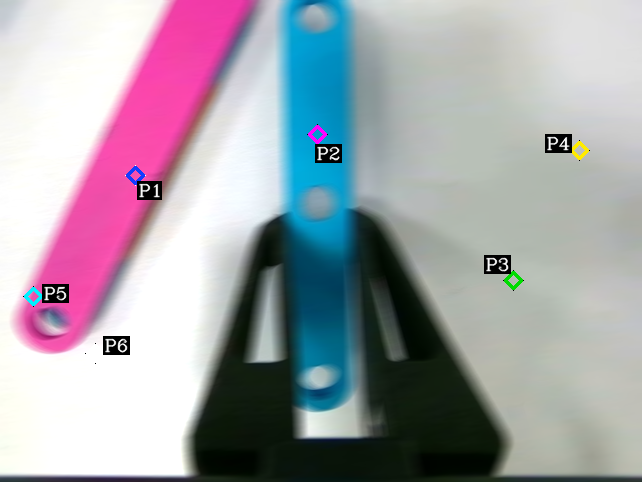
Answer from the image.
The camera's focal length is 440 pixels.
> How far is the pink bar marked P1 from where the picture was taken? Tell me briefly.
The depth of the pink bar marked P1 is 11.7cm.
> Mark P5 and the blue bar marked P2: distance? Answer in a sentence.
A straight line from mark P5 to the blue bar marked P2 would be 9.4cm long.
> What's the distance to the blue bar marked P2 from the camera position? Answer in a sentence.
In this image, the depth of the blue bar marked P2 is roughly 12.0cm.
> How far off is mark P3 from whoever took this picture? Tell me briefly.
The camera's distance to mark P3 comes out to 14.2cm.
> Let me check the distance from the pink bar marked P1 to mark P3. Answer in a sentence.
The direct distance between the pink bar marked P1 and mark P3 works out to 11.9cm.
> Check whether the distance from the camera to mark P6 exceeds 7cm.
yes
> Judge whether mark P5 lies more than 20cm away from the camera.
no
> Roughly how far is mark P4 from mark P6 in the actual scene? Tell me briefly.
distance from mark P4 to mark P6 is roughly 16.4cm
